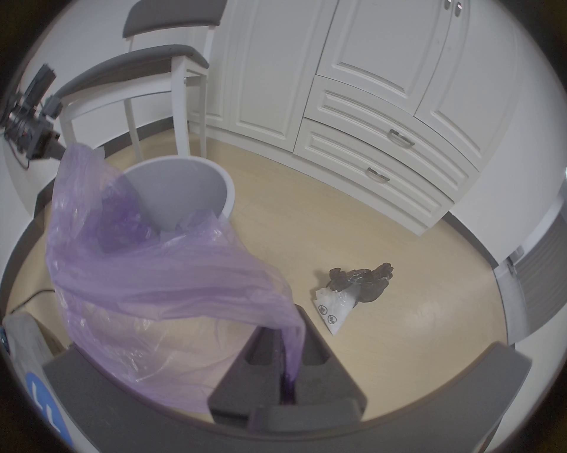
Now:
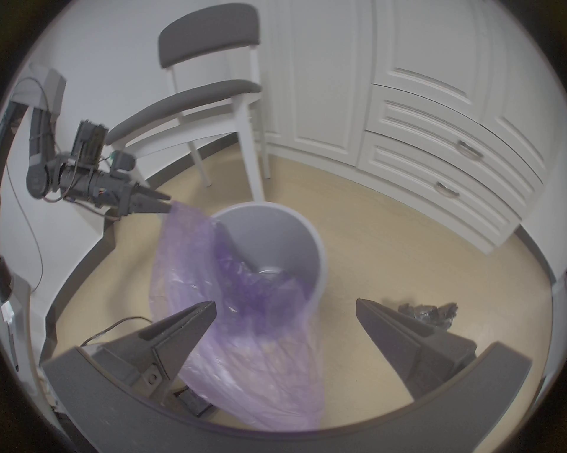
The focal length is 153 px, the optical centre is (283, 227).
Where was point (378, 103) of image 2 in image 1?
[318, 92]
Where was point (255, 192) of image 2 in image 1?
[180, 152]
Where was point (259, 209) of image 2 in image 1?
[176, 163]
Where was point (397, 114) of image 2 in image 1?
[334, 103]
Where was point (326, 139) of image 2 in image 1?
[266, 124]
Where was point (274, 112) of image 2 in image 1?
[219, 95]
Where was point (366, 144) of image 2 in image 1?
[302, 130]
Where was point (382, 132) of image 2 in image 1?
[318, 119]
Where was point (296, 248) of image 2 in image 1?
[214, 205]
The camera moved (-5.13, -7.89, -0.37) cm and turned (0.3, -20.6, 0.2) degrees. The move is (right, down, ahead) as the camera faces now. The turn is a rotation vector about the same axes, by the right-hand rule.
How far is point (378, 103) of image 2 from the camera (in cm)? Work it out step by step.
In image 1: (318, 92)
Lens distortion: too large to triangulate
Depth by eye ~ 40.0 cm
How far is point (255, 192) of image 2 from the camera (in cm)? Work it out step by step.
In image 1: (180, 152)
Lens distortion: too large to triangulate
Depth by eye ~ 37.7 cm
